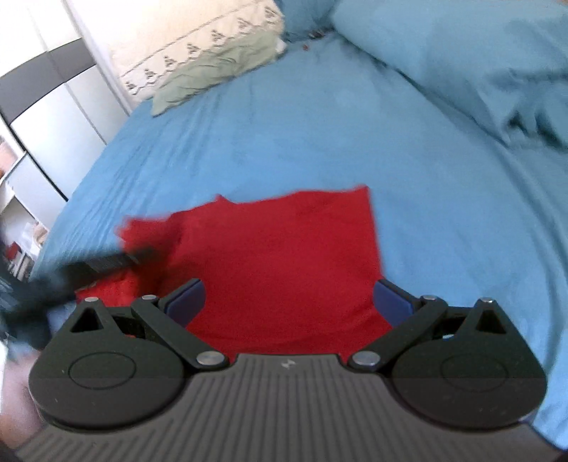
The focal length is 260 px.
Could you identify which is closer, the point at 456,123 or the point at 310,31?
the point at 456,123

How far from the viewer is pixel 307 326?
0.236 metres

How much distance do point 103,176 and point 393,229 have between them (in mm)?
980

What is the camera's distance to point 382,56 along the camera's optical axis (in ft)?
1.633

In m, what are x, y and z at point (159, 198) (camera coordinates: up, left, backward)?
(0.060, 0.278, -0.518)

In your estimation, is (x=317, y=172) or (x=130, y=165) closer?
(x=317, y=172)

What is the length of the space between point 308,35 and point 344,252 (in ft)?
3.660

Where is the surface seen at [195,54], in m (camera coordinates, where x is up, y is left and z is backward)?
(0.932, 0.503, -1.147)

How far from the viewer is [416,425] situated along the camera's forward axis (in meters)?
0.035

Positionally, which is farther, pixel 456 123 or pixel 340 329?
pixel 456 123

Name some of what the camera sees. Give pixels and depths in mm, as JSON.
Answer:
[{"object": "green pillow", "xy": [217, 71], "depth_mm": 906}, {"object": "bunched blue duvet", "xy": [479, 60], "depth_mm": 228}, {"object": "patterned cream pillow", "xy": [199, 39], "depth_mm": 1094}, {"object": "blue bedsheet", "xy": [302, 124], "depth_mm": 482}]

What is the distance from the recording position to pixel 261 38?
889 mm

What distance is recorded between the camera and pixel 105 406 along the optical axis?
3.5 centimetres

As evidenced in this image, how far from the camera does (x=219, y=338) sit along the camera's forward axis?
25.6 centimetres

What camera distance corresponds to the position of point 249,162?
0.464 metres

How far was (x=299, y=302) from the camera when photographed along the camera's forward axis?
0.255m

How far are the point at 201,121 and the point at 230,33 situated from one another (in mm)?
757

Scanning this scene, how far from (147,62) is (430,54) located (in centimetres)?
151.3
